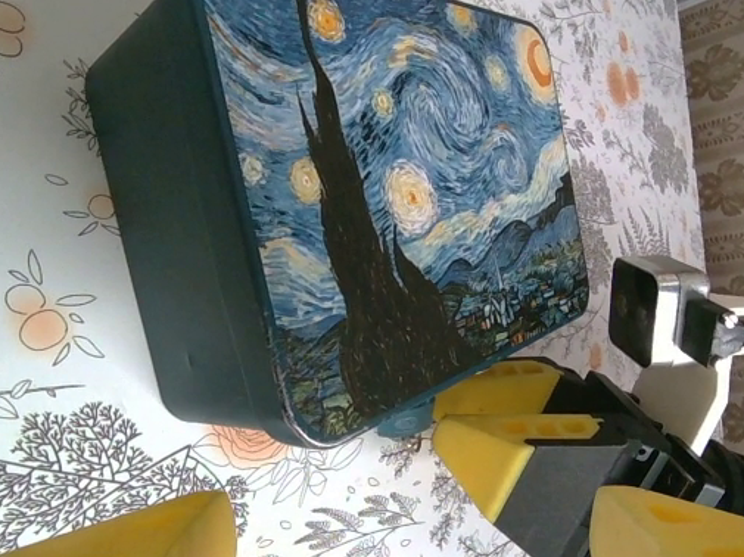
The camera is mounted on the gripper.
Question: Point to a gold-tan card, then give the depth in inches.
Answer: This image doesn't seem to have a gold-tan card in it.

